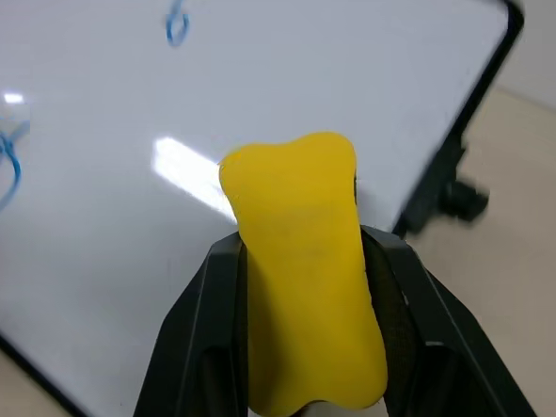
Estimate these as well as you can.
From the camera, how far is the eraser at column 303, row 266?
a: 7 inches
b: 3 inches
b
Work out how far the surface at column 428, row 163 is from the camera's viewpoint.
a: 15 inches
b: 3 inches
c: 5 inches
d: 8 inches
c
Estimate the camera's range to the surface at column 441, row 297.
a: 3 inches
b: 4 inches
a
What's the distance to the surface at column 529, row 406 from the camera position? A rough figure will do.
2 inches
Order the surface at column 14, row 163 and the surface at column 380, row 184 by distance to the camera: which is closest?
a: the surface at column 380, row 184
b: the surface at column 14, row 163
a
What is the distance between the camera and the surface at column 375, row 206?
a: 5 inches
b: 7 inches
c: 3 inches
a
